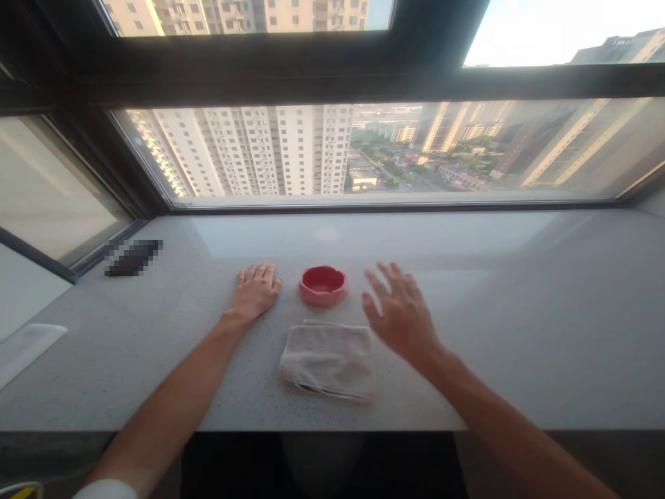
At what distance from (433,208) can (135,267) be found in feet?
3.261

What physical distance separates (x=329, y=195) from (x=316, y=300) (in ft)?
1.848

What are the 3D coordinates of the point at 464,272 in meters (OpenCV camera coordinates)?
(0.625, 0.149, 1.131)

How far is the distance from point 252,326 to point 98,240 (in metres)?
0.638

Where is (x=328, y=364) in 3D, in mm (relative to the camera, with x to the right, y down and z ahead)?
(-9, 242, 348)

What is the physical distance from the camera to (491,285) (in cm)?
128.0

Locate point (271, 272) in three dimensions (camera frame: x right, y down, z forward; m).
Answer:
(-0.148, 0.074, 0.498)

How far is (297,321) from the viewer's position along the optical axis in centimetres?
42.4

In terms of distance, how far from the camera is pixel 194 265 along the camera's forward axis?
1.782 feet

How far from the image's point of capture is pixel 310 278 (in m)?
0.475

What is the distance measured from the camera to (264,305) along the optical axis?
41.4cm

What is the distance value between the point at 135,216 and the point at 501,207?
4.532ft

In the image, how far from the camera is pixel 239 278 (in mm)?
490

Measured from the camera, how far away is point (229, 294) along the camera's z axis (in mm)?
463

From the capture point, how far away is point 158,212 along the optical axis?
0.714 meters

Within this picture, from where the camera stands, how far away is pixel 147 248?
2.015 feet

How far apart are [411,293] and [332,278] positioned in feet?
0.602
